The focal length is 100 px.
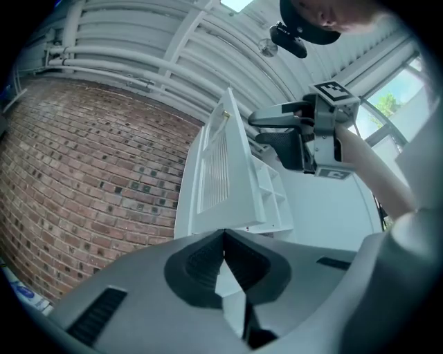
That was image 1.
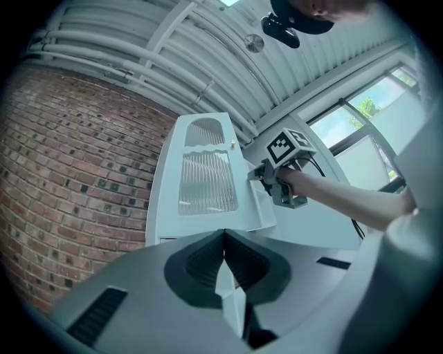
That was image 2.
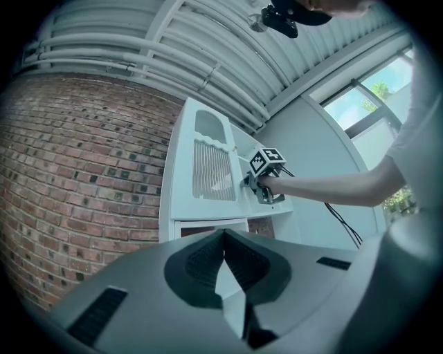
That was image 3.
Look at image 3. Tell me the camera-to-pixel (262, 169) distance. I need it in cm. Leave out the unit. 32.3
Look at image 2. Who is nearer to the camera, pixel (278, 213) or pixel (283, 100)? pixel (278, 213)
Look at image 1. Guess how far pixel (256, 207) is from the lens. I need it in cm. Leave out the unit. 14.1
